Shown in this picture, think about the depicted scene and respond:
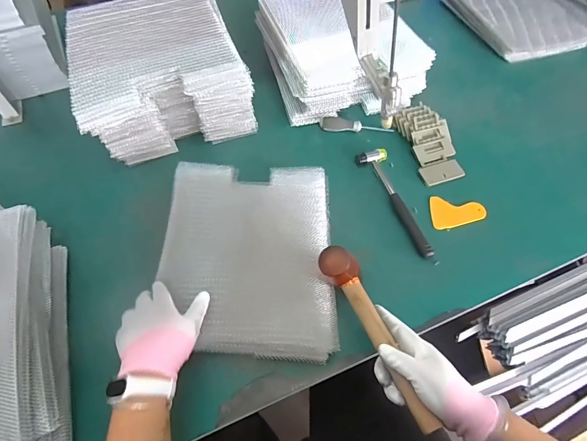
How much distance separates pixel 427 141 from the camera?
708mm

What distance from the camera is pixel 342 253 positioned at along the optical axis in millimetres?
470

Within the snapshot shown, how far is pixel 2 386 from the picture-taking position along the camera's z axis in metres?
0.401

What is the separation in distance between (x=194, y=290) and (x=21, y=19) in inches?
25.40

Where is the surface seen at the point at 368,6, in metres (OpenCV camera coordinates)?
(0.063, -0.181, 0.287)

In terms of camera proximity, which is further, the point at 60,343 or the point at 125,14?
the point at 125,14

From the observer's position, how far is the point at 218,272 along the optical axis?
0.540 meters

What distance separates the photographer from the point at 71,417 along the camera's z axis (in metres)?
0.442

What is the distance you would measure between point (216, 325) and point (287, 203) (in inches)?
9.58

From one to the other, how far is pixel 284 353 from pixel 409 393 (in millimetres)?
169

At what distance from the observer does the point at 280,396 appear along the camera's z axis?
0.470 metres

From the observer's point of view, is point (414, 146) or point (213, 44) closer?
point (213, 44)

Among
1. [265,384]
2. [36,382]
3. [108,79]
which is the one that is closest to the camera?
[36,382]

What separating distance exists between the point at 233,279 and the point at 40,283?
26.6 cm

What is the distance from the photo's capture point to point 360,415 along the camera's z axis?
0.605 m

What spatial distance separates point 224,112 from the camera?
0.644m

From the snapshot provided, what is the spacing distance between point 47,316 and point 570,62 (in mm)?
1346

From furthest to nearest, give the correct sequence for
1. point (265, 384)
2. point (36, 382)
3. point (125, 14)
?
point (125, 14) > point (265, 384) > point (36, 382)

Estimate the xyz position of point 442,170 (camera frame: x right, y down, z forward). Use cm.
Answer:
(29.6, -9.9, 67.2)

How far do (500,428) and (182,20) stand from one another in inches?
30.94

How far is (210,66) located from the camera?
0.546 metres

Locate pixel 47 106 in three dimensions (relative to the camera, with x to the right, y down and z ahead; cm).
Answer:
(-56.1, -26.0, 77.4)
